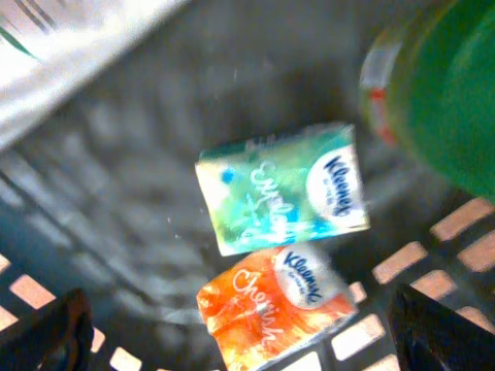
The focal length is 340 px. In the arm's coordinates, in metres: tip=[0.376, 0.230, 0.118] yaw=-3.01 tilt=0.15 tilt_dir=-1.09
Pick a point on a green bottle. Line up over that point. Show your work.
Green bottle: pixel (489, 93)
Going straight down, the gripper lands at: (247, 212)
Offset right in the image ≈ 0.063 m
Offset up in the image ≈ 0.058 m
Image right, in the arm's axes = (cos(yaw), sin(yaw)) = (cos(-3.01), sin(-3.01)) = (-0.991, -0.131)
Image up, in the arm's axes = (-sin(yaw), cos(yaw)) = (0.131, -0.991)
Move = offset right × image right + offset up × image up = 0.063 × (-0.991, -0.131) + 0.058 × (0.131, -0.991) = (-0.055, -0.066) m
Target = tip + move = (0.376, 0.230) + (-0.055, -0.066) = (0.321, 0.164) m
Length of the move = √((-0.055)² + (-0.066)²) = 0.086 m
Lined up to begin with (within 0.02 m)? 0.086 ≥ 0.02, so no
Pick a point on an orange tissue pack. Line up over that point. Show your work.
Orange tissue pack: pixel (271, 303)
Going straight down, the gripper lands at: (247, 212)
Offset right in the image ≈ 0.013 m
Offset up in the image ≈ -0.049 m
Image right, in the arm's axes = (cos(yaw), sin(yaw)) = (cos(-3.01), sin(-3.01)) = (-0.991, -0.131)
Image up, in the arm's axes = (-sin(yaw), cos(yaw)) = (0.131, -0.991)
Move = offset right × image right + offset up × image up = 0.013 × (-0.991, -0.131) + (-0.049) × (0.131, -0.991) = (-0.019, 0.047) m
Target = tip + move = (0.376, 0.230) + (-0.019, 0.047) = (0.357, 0.277) m
Length of the move = √((-0.019)² + 0.047²) = 0.051 m
Lined up to begin with (within 0.02 m)? 0.051 ≥ 0.02, so no
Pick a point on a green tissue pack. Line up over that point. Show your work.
Green tissue pack: pixel (284, 201)
Going straight down, the gripper lands at: (247, 212)
Offset right in the image ≈ 0.016 m
Offset up in the image ≈ 0.007 m
Image right, in the arm's axes = (cos(yaw), sin(yaw)) = (cos(-3.01), sin(-3.01)) = (-0.991, -0.131)
Image up, in the arm's axes = (-sin(yaw), cos(yaw)) = (0.131, -0.991)
Move = offset right × image right + offset up × image up = 0.016 × (-0.991, -0.131) + 0.007 × (0.131, -0.991) = (-0.015, -0.009) m
Target = tip + move = (0.376, 0.230) + (-0.015, -0.009) = (0.361, 0.221) m
Length of the move = √((-0.015)² + (-0.009)²) = 0.017 m
Lined up to begin with (within 0.02 m)? 0.017 < 0.02, so yes
